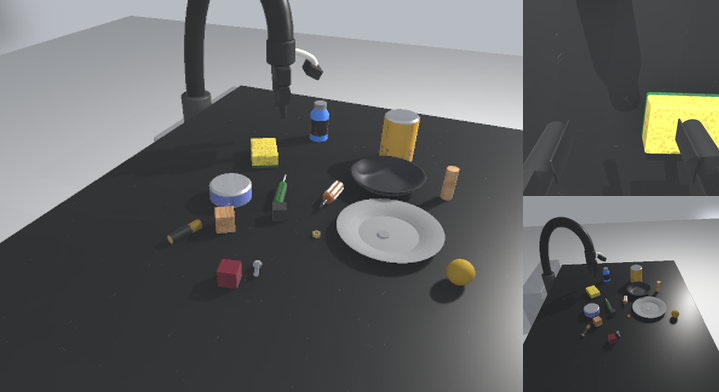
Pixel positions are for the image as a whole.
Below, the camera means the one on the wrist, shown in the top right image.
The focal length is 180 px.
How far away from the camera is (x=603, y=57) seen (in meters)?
0.171

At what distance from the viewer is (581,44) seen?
16.5cm

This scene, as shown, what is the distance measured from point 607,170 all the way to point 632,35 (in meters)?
0.180

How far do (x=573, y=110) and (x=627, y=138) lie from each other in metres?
0.073

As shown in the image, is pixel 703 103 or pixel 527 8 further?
pixel 703 103

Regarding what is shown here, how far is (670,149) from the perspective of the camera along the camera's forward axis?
0.610ft

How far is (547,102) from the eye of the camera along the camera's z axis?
0.193 m

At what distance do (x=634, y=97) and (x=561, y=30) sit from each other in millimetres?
97

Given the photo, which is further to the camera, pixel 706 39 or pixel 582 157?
pixel 582 157

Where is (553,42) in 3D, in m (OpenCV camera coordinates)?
(-0.062, -0.051, 0.164)

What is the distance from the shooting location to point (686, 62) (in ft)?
0.574

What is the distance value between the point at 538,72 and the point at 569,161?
126mm

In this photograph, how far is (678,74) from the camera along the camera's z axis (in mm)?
181

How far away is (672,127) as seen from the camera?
172mm

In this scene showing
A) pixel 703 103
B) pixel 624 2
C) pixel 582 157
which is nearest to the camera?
pixel 624 2

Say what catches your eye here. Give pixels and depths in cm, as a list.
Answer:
- sponge (668, 115): 16.6 cm

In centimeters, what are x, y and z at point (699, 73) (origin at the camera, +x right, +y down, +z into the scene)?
(8.1, -2.4, 18.1)

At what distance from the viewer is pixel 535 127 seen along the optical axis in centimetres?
20.9
